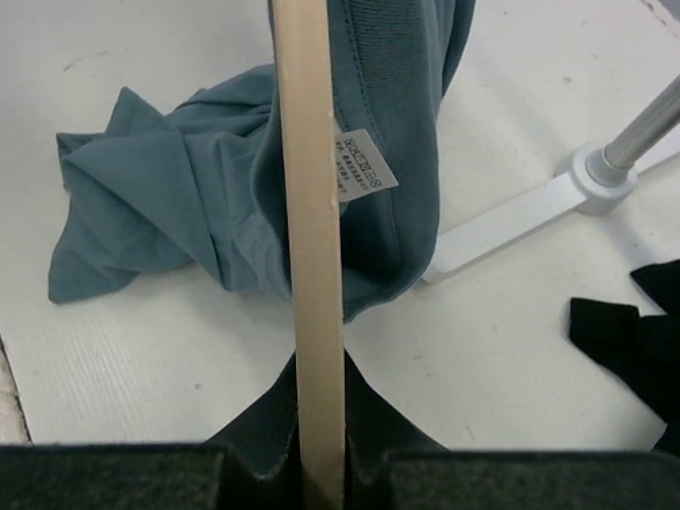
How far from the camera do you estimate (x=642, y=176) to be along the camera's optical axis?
47.8 centimetres

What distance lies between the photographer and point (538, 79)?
518mm

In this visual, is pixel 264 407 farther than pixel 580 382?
No

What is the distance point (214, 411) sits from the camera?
36.6 cm

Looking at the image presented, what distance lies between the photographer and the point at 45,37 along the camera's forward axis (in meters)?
0.49

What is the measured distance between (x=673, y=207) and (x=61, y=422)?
520mm

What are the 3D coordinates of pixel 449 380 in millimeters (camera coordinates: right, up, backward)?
(80, -92, -388)

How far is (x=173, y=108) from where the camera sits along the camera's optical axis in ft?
1.54

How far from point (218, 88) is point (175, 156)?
10.7 cm

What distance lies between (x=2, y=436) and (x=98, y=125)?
0.857 feet

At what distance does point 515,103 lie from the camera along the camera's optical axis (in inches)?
19.81

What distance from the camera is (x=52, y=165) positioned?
1.437ft

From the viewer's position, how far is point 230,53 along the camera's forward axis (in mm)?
503

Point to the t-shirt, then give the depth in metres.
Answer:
(157, 203), 0.346 metres

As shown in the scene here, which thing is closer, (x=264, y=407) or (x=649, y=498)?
(x=649, y=498)

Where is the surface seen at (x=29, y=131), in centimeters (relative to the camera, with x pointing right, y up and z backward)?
(-26.6, 10.5, -45.0)

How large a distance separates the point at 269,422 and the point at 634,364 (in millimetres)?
386

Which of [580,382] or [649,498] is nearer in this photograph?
[649,498]
